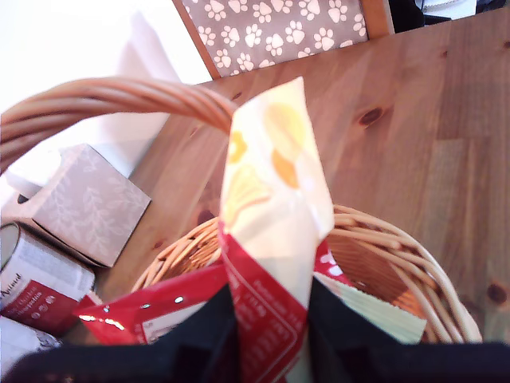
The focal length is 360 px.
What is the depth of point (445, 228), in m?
0.30
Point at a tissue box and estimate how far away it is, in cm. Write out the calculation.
Pixel: (88, 204)
Edges: (46, 184), (132, 234)
Size in pixels = sqrt((132 - 46)^2 + (234 - 184)^2) = 99 px
True size: about 12.5 cm
Depth = focal length * true size / size in pixels = 360 * 12.5 / 99 = 45.5 cm
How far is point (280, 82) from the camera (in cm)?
56.3
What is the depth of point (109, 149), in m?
0.59
